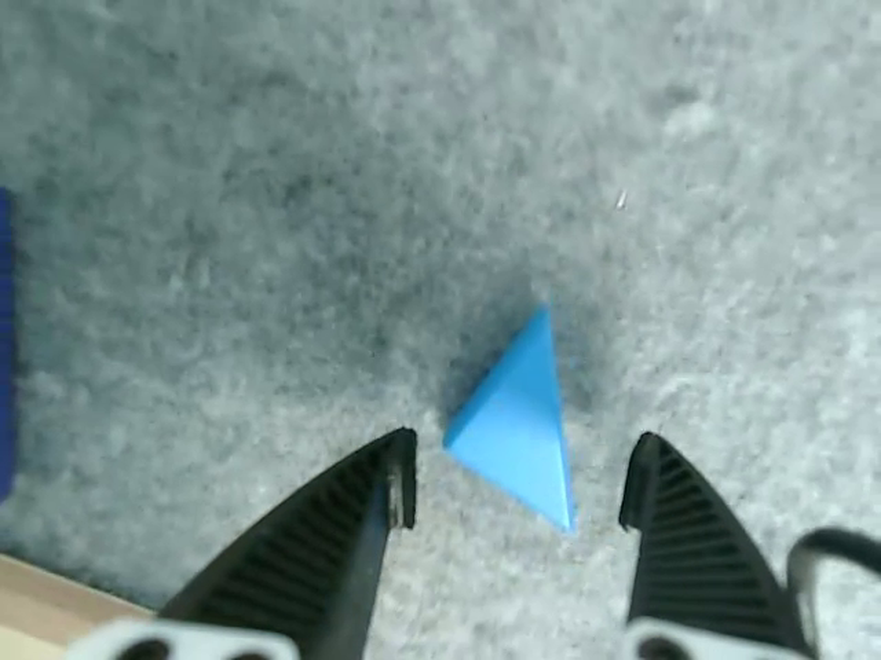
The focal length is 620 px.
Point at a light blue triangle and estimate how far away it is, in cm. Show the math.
Location: (521, 421)
Edges: (446, 432), (561, 418)
Apparent size = sqrt((561 - 446)^2 + (432 - 418)^2) = 116 px
Real size ≈ 2.4 cm
Distance from the camera = focal length * real size / apparent size = 620 * 2.4 / 116 = 12.8 cm
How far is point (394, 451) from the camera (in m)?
0.11
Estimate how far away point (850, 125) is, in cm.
12.0
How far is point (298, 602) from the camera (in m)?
0.08
